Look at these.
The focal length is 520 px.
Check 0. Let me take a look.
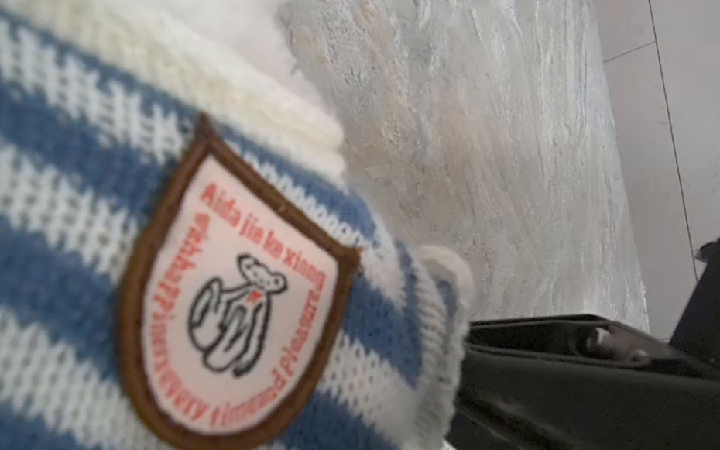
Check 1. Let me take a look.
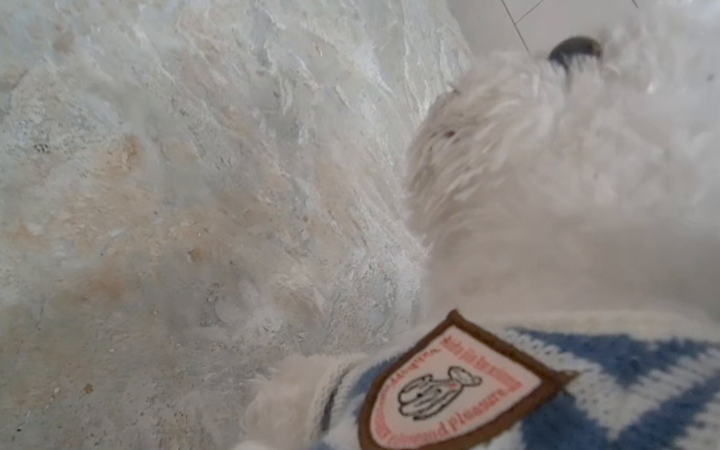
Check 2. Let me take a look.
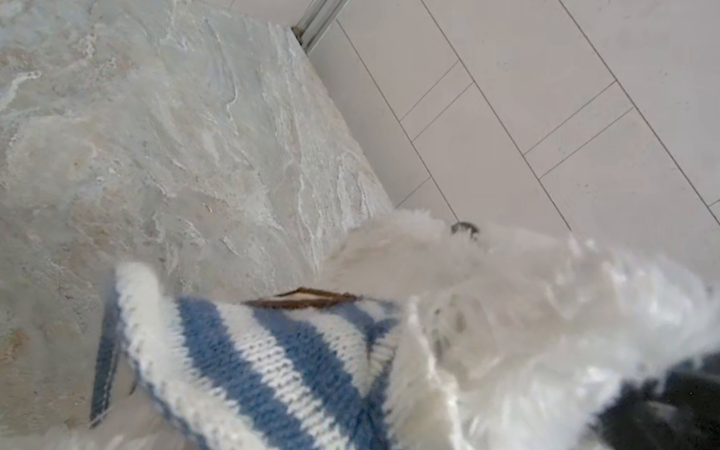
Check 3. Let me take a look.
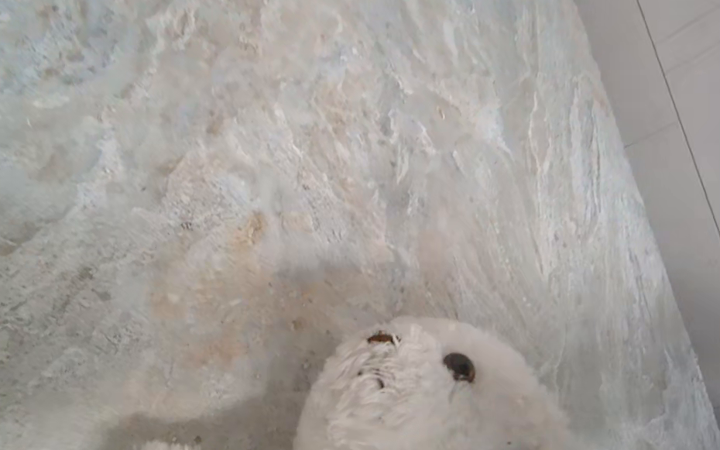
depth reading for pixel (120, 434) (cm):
22.5
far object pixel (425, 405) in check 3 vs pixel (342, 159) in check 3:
pixel (342, 159) in check 3
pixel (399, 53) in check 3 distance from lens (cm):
45.8
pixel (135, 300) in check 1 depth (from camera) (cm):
23.3
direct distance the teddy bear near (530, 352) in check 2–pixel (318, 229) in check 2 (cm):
53.3
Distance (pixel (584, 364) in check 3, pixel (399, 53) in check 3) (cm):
30.9
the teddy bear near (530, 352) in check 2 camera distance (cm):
8.6
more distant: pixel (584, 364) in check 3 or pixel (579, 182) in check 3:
pixel (579, 182) in check 3
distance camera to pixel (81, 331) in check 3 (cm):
23.1
